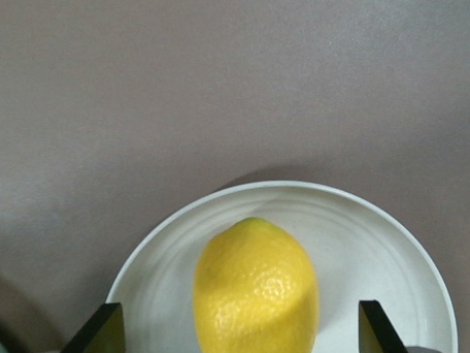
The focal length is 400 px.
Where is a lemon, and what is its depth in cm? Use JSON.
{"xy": [256, 288], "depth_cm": 17.8}
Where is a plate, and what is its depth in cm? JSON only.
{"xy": [365, 257], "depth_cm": 23.1}
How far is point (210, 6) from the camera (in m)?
0.226
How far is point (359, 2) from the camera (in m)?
0.227
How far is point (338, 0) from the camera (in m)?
0.227
